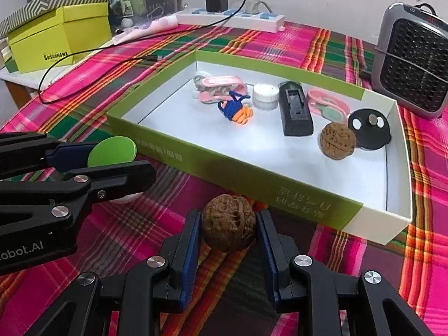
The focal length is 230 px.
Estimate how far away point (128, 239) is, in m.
0.143
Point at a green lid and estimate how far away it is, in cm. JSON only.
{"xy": [112, 150], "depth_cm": 13.0}
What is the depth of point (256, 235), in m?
0.110
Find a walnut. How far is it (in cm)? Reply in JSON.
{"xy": [228, 217], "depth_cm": 10.4}
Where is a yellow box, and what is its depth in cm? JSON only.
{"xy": [66, 30], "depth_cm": 32.6}
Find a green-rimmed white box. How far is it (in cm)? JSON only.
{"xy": [165, 114], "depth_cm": 23.0}
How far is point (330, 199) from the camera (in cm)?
12.3
